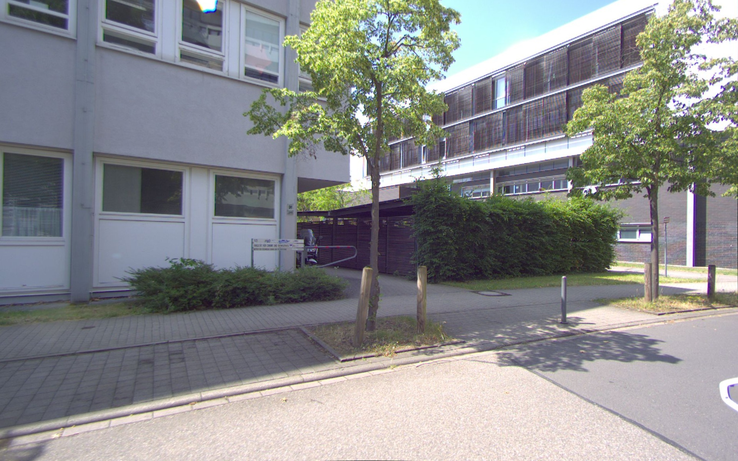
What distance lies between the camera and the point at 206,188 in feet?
31.6

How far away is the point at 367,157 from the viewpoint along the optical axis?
5790mm

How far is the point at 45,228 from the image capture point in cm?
794

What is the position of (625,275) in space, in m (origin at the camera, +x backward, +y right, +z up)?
(-14.51, 9.74, -1.55)

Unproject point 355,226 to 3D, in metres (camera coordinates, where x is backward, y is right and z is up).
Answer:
(-15.70, -0.66, 0.26)

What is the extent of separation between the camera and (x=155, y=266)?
355 inches

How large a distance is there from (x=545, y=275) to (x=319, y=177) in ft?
28.7

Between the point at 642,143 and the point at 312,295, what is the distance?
9234mm

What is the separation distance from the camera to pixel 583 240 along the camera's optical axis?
1623 cm

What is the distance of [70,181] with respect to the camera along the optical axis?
7.84 metres

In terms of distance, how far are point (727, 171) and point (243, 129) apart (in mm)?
10859

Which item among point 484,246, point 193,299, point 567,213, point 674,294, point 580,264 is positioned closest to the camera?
point 193,299

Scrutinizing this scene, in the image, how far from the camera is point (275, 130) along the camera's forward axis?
16.2 feet

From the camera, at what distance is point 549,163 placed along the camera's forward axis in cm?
3262

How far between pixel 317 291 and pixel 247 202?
12.6 ft

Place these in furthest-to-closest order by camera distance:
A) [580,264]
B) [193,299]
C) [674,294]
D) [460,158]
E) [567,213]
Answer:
1. [460,158]
2. [580,264]
3. [567,213]
4. [674,294]
5. [193,299]

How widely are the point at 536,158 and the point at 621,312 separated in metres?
25.8

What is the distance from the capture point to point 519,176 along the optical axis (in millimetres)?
33071

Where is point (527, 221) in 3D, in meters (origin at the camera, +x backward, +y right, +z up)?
(-14.16, 5.81, 0.41)

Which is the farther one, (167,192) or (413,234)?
(413,234)

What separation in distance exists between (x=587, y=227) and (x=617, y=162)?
683 centimetres

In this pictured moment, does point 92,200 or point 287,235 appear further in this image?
point 287,235

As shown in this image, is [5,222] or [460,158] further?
[460,158]
